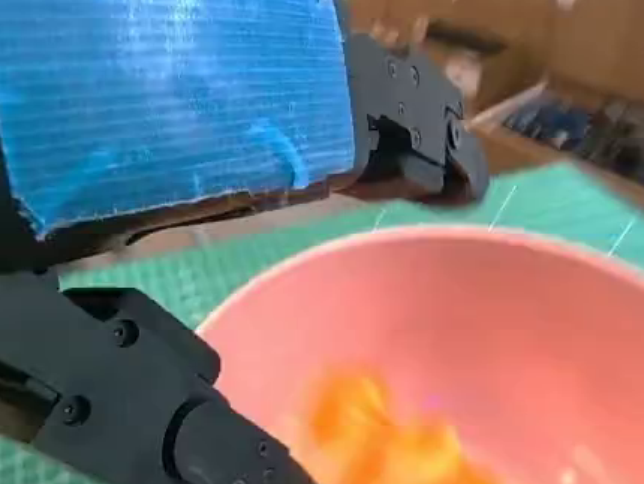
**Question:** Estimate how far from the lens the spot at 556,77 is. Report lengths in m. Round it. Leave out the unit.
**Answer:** 1.52

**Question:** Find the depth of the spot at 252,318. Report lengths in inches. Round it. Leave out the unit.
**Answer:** 9

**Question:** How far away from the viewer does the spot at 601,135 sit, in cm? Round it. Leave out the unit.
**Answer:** 128

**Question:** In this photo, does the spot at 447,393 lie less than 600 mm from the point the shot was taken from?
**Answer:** yes

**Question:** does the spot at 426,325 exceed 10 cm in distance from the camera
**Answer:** yes

